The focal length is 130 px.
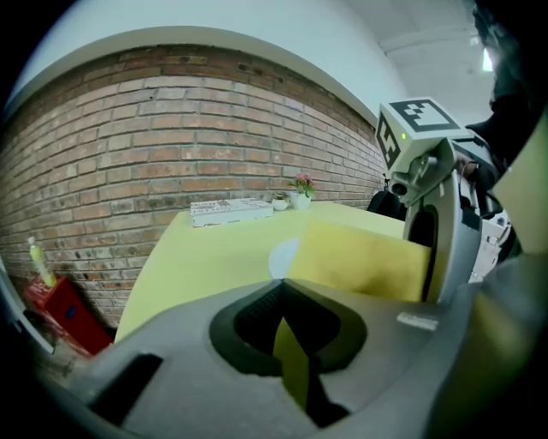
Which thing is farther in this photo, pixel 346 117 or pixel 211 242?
pixel 346 117

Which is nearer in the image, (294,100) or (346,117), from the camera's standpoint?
(294,100)

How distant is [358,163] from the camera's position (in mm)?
887

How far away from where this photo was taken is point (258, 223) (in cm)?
35.2

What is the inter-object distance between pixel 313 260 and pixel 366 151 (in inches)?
49.52

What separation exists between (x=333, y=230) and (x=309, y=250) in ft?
0.098

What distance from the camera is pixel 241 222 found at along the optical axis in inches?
13.77

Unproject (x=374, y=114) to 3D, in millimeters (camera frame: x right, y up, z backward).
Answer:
(704, 748, -644)

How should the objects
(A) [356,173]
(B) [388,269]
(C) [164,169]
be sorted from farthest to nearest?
1. (A) [356,173]
2. (C) [164,169]
3. (B) [388,269]

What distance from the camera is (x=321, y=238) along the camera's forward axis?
0.387 feet

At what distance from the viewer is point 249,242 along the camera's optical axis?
246 mm

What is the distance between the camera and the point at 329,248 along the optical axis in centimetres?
11.3

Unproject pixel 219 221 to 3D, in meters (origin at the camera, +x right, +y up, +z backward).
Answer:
(-0.154, -0.010, -0.331)

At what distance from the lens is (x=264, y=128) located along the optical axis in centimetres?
49.1

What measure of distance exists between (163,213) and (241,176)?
1.116ft

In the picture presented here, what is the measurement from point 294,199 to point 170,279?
0.469 metres

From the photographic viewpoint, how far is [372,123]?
799 millimetres
